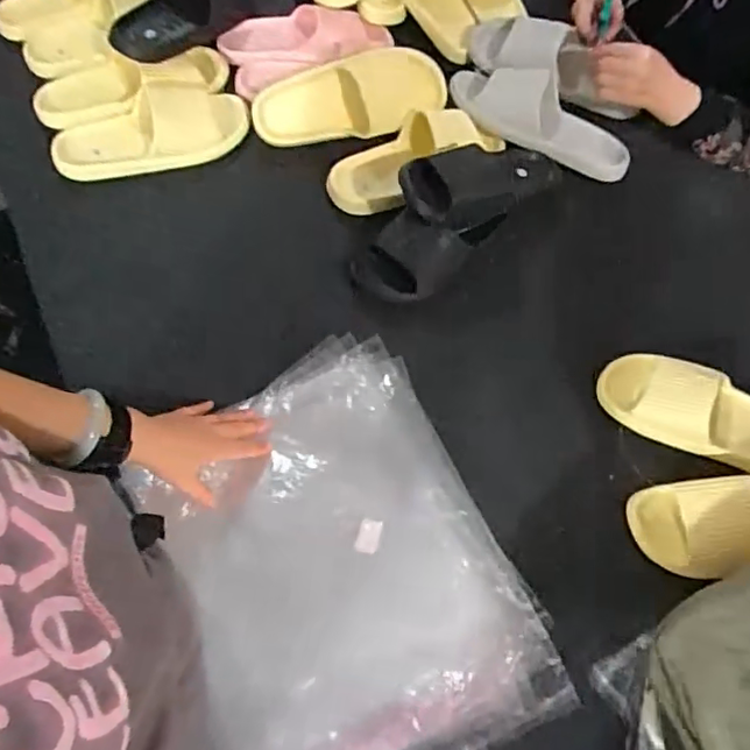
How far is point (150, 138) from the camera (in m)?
0.913
